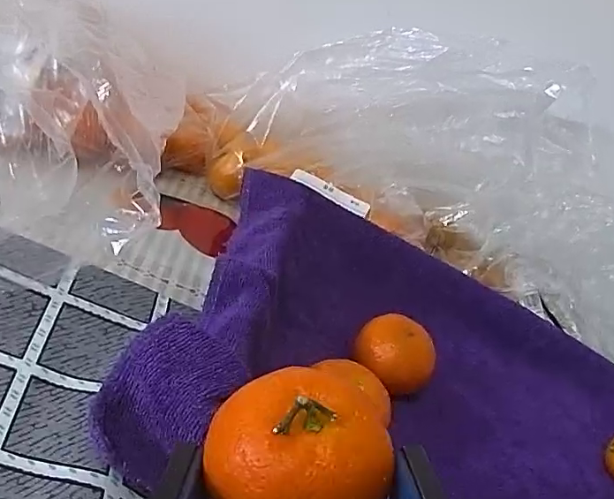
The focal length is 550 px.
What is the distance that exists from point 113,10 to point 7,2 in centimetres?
14.1

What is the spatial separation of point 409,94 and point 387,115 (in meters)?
0.023

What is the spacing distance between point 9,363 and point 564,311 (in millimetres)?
372

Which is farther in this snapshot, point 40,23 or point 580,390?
point 580,390

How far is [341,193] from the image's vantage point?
364 mm

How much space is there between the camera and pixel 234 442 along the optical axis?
0.099m

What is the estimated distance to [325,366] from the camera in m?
0.211

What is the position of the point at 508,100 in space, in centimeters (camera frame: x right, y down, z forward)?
(14.0, -10.8, 35.5)

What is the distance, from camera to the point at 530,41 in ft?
1.357

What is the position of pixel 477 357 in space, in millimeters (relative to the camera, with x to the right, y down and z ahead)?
(109, 67, 330)

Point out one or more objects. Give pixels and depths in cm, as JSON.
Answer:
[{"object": "purple towel", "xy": [501, 404], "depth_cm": 29.6}]

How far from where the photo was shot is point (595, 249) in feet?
1.372

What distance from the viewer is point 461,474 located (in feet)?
0.757

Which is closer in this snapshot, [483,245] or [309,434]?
[309,434]

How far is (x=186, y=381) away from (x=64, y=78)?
0.641 ft

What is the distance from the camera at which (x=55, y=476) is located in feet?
0.472

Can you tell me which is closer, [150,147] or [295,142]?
[150,147]

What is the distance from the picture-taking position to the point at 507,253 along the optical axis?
391 mm
